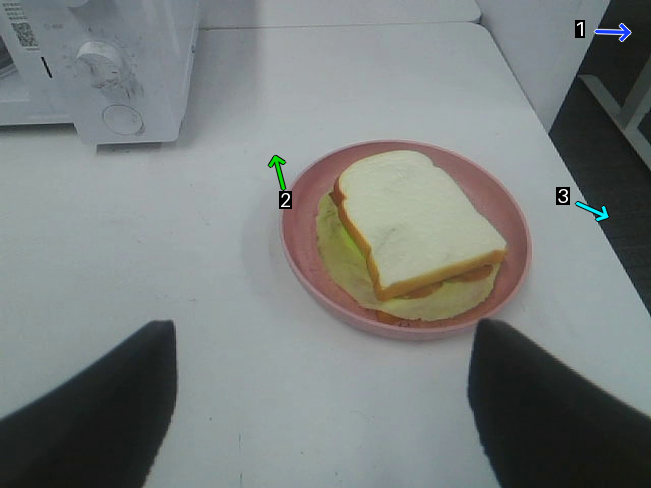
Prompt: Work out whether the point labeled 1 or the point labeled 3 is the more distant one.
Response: point labeled 1

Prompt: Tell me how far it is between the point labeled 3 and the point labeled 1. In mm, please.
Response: 1122

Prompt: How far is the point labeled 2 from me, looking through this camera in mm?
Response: 527

